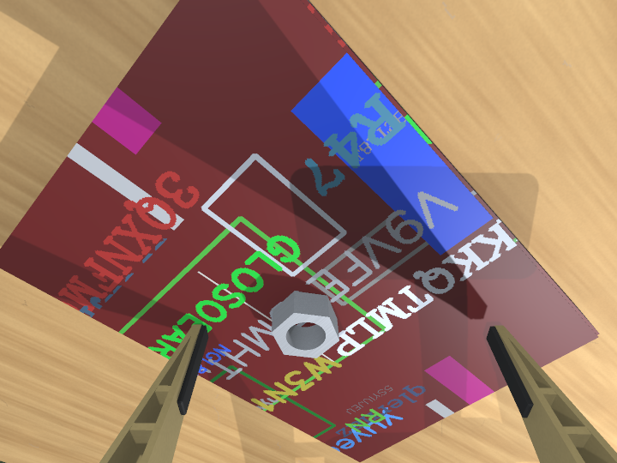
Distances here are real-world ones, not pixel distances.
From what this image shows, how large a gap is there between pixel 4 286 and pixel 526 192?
181 millimetres

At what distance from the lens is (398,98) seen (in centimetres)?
11.2

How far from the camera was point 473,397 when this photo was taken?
167mm

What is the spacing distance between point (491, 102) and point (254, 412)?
161mm

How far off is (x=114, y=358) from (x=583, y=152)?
0.184m

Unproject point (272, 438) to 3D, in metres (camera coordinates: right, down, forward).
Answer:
(-0.018, 0.102, 0.201)

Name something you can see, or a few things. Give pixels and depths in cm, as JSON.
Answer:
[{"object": "nut", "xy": [305, 335], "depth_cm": 13.9}, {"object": "book", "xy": [277, 207], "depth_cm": 11.6}]

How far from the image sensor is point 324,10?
0.100 meters

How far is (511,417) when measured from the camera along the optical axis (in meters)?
0.197

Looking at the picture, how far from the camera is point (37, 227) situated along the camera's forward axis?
117 millimetres

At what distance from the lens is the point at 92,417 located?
0.188m

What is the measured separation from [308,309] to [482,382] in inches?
3.36

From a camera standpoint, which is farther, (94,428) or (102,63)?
(94,428)

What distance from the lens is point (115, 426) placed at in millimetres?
192

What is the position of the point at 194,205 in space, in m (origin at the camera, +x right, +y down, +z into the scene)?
(-0.032, -0.007, 0.115)

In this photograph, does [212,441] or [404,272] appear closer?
[404,272]

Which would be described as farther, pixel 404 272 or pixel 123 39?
pixel 404 272

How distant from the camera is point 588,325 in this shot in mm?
146
